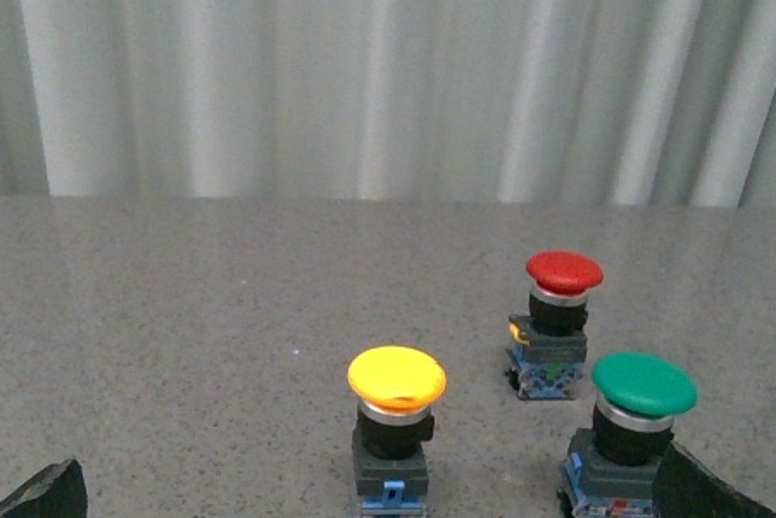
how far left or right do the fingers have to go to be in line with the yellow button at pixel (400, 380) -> Right 3.2cm.
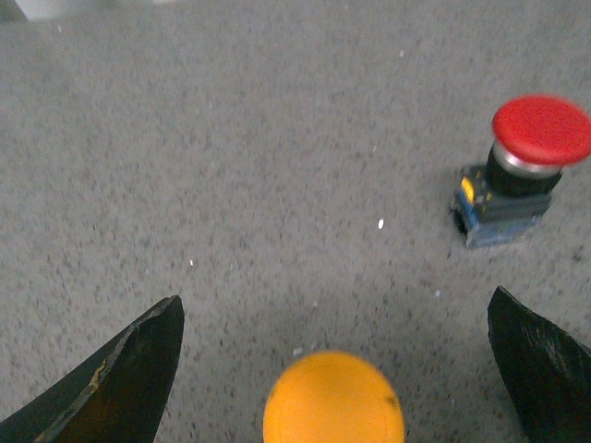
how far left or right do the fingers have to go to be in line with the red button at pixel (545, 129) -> Right 8.9cm.
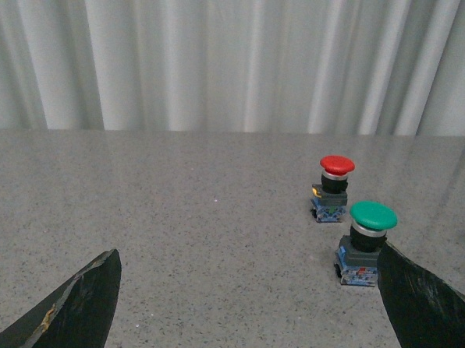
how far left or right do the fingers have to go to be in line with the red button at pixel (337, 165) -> Right 12.7cm.
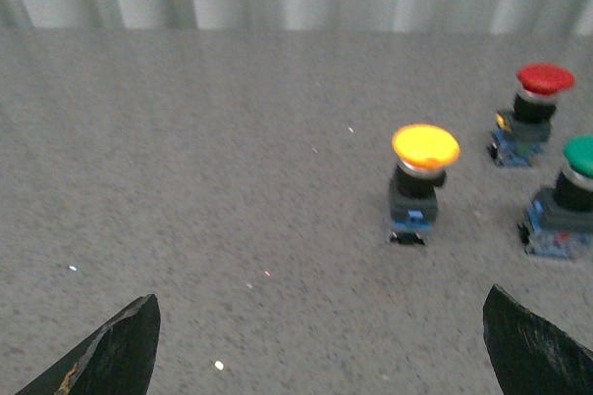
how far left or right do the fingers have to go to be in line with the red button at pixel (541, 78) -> Right 18.6cm.
